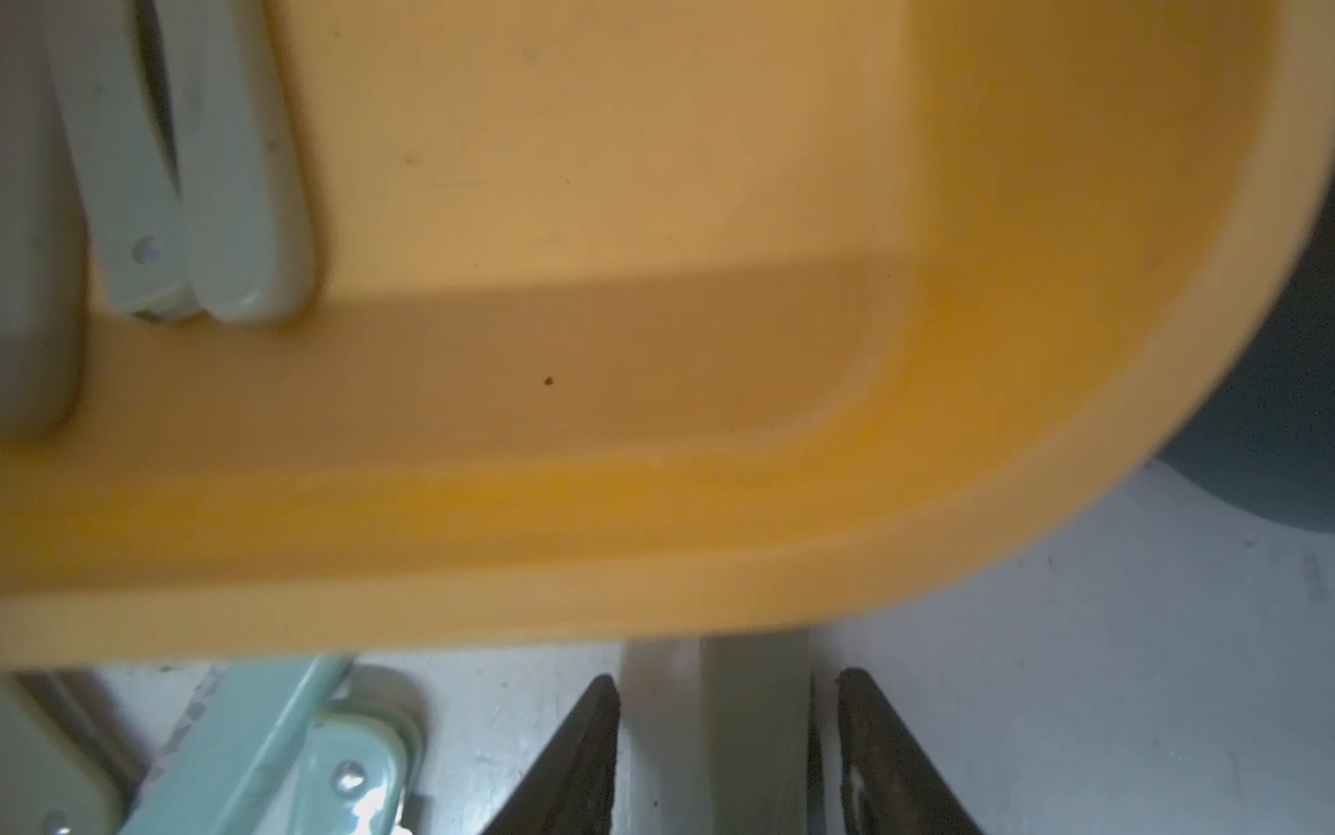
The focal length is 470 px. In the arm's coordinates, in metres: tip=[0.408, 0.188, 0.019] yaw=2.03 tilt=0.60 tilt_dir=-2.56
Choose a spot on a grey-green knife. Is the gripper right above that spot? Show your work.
Grey-green knife: pixel (752, 730)
Spot straight below the gripper: (704, 694)
Offset right in the picture ~ 0.009 m
Offset up in the picture ~ -0.006 m
Picture right, in the arm's axes = (cos(yaw), sin(yaw)) = (cos(2.03), sin(2.03)) = (-0.443, 0.896)
Picture up, in the arm's axes = (-sin(yaw), cos(yaw)) = (-0.896, -0.443)
Move = offset right * picture right + offset up * picture up = 0.009 * (-0.443, 0.896) + (-0.006) * (-0.896, -0.443) = (0.001, 0.011) m
New position = tip + move = (0.408, 0.188) + (0.001, 0.011) = (0.409, 0.199) m
Distance to move = sqrt(0.001**2 + 0.011**2) = 0.011 m
Lined up (within 0.02 m)? 0.011 < 0.02, so yes
